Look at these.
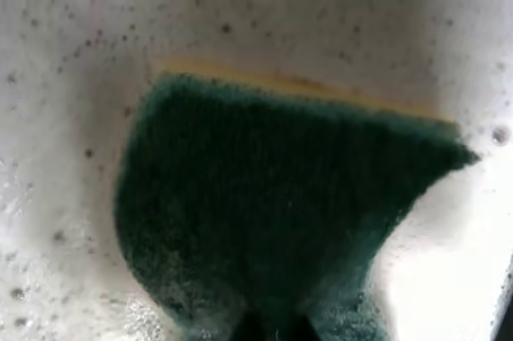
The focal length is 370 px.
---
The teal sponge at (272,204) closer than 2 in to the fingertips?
yes

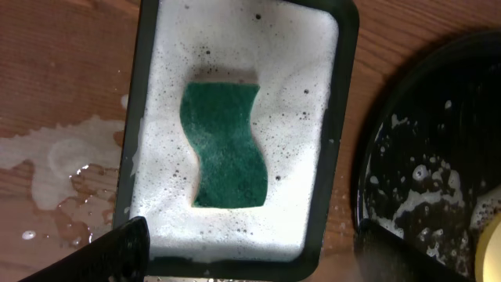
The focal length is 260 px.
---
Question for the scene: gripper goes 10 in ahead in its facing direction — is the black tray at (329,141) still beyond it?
no

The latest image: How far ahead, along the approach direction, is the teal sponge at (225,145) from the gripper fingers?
5.2 in

